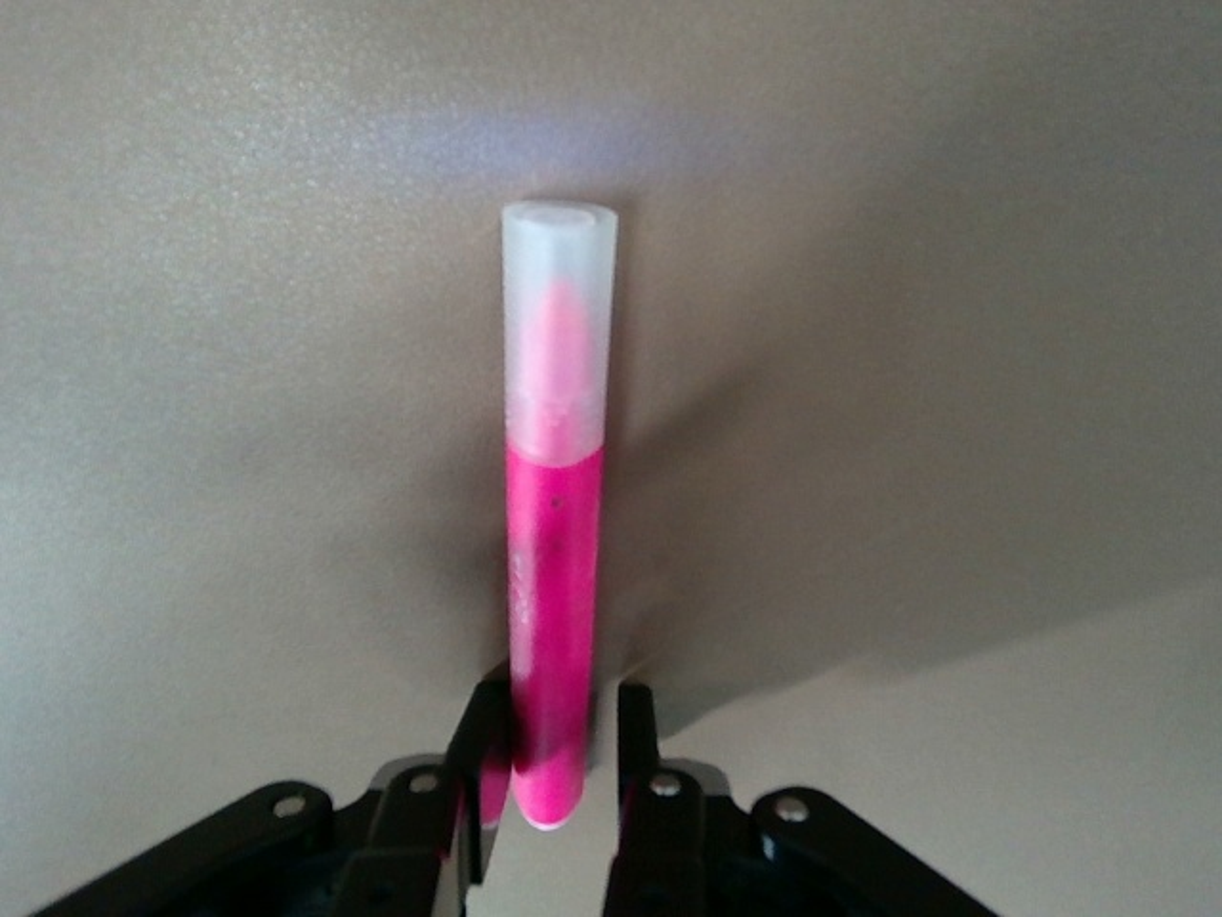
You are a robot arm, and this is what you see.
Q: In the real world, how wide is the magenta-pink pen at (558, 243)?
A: 1.6 centimetres or so.
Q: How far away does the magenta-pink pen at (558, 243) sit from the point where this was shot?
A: About 10.1 centimetres.
